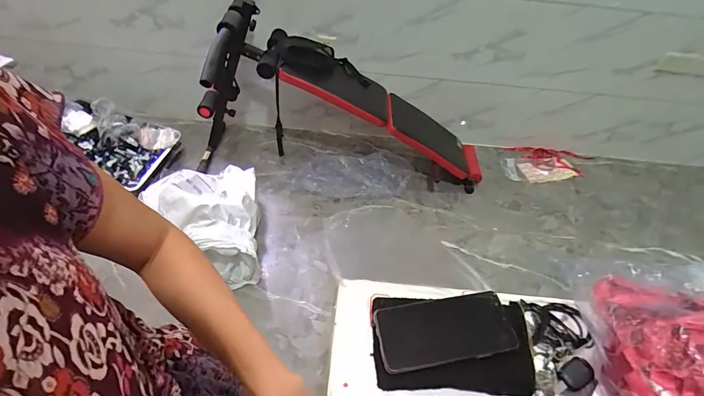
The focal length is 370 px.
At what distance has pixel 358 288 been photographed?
514mm

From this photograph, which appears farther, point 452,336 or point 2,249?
point 452,336

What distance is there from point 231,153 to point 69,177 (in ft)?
5.775

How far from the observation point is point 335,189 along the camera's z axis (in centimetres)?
175.7

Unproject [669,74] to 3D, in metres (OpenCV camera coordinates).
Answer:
(1.332, -0.519, 1.557)

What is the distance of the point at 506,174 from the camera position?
1.777 m

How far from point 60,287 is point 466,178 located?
5.445 feet

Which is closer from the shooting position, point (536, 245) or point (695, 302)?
point (695, 302)

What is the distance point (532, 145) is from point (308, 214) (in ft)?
3.987

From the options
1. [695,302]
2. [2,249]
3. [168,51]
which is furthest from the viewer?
[168,51]

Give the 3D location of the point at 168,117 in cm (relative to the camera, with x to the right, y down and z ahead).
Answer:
(-97.2, -42.7, 196.9)

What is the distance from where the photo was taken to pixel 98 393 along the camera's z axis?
214 mm

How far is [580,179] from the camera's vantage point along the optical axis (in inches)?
72.97

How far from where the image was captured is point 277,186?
5.856 ft

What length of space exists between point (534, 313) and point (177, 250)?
460mm

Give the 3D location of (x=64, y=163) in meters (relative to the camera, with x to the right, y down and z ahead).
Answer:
(-0.201, -0.024, 0.261)

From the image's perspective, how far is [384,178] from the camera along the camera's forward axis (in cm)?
178.7

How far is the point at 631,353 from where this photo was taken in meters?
0.407

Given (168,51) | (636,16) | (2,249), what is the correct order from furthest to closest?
(168,51)
(636,16)
(2,249)

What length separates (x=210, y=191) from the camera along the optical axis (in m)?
1.465

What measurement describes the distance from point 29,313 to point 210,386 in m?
0.284

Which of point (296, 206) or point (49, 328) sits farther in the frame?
point (296, 206)

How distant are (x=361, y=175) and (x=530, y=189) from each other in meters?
0.793
